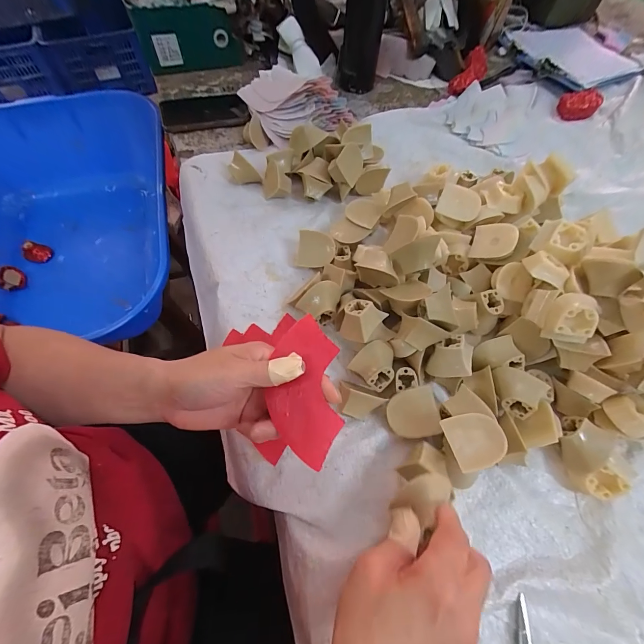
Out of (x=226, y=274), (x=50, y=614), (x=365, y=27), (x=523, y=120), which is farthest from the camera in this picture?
(x=365, y=27)

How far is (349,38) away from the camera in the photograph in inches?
25.50

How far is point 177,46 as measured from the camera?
1.824 ft

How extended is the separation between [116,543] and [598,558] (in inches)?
15.35

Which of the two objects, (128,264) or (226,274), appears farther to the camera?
(128,264)

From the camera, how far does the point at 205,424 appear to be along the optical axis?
261 millimetres

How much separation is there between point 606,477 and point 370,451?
0.21 metres

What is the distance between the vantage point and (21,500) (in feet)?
0.61

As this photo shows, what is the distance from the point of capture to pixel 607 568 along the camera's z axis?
26.5 cm

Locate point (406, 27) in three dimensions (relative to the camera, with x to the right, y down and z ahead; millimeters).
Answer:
(176, -615, 675)

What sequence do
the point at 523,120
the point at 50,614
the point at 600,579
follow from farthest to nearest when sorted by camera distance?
the point at 523,120 → the point at 600,579 → the point at 50,614

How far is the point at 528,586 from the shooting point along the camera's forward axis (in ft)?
0.86

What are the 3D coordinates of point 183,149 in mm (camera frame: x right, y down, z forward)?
(-219, -272, 511)

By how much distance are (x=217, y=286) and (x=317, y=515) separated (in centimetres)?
26.9

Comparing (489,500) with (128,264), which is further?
(128,264)

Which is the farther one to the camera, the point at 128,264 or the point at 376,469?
the point at 128,264

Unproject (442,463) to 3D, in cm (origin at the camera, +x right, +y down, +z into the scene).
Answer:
(10.5, 12.3, 28.2)

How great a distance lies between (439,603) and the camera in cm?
17.6

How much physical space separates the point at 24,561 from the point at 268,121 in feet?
1.88

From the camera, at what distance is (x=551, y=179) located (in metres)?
0.37

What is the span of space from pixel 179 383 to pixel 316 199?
1.047 ft

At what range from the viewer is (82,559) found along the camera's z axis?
0.20 meters

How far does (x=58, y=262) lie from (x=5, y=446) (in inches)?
27.27
